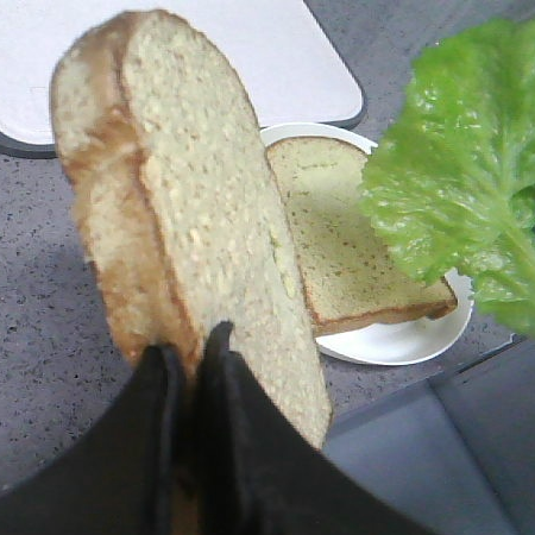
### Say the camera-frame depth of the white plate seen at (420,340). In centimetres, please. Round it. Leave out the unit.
37

